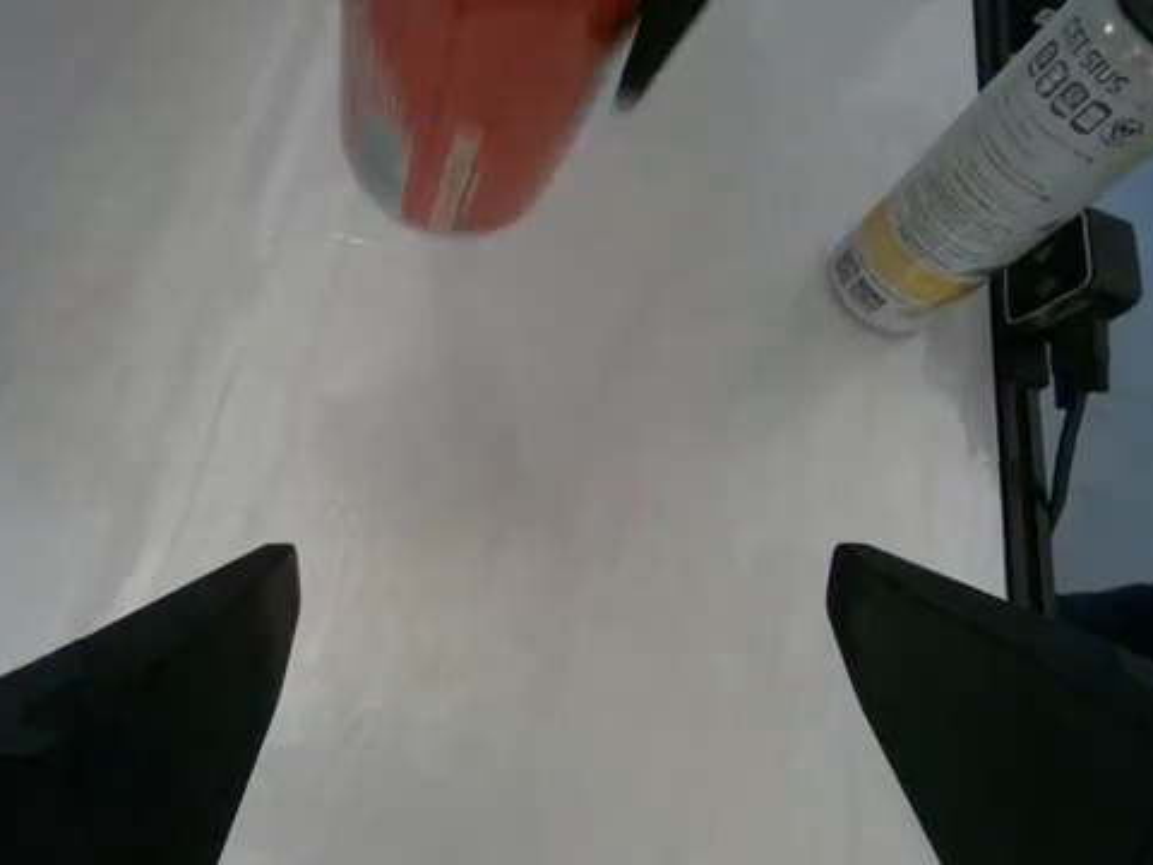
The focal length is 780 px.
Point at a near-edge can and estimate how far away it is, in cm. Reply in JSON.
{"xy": [1127, 70], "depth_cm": 23.0}
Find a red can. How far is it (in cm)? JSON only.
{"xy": [469, 70], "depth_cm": 15.3}
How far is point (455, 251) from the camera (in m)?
0.345
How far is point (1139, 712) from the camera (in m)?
0.060
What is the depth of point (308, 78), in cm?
36.8
